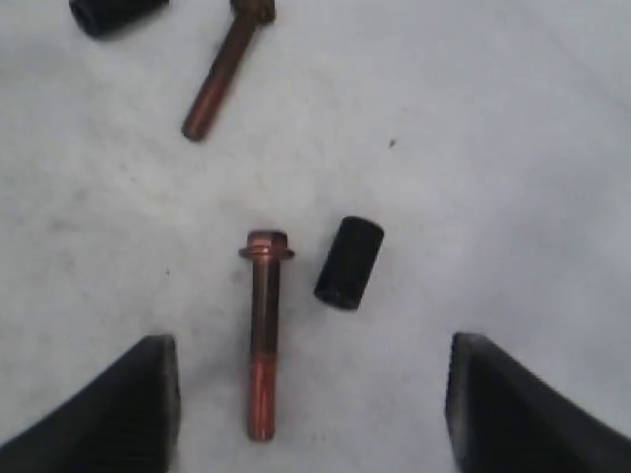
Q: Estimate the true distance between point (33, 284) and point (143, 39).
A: ~0.099 m
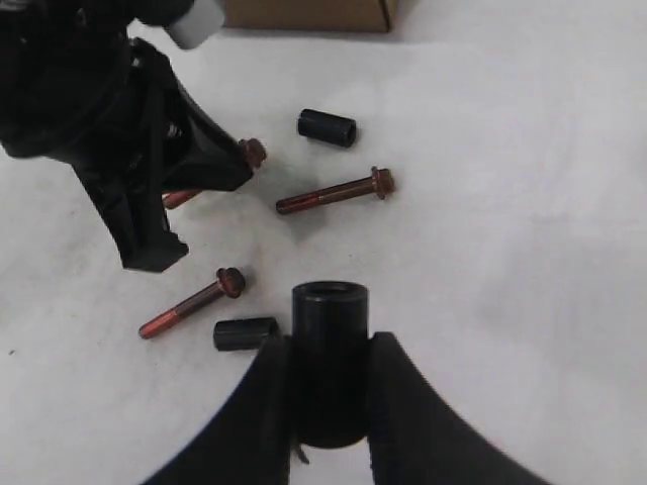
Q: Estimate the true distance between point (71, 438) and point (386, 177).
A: ~0.246 m
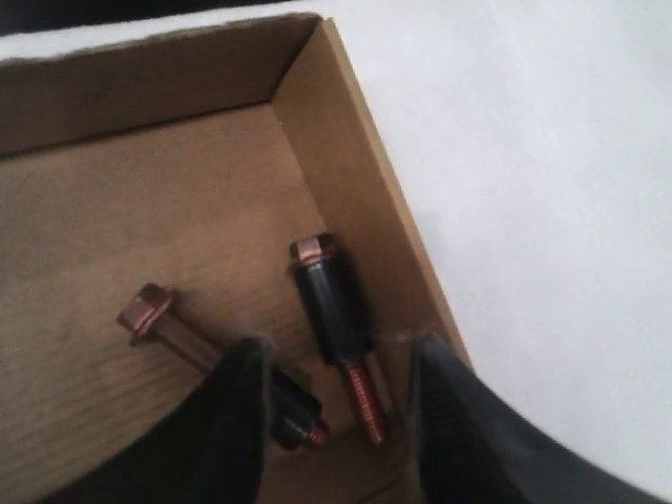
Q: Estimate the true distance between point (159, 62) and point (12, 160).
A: ~0.065 m
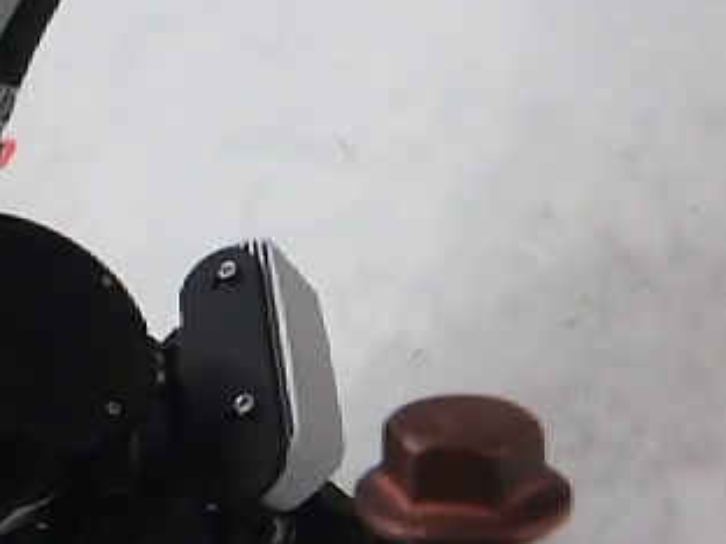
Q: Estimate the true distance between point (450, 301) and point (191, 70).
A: ~0.246 m
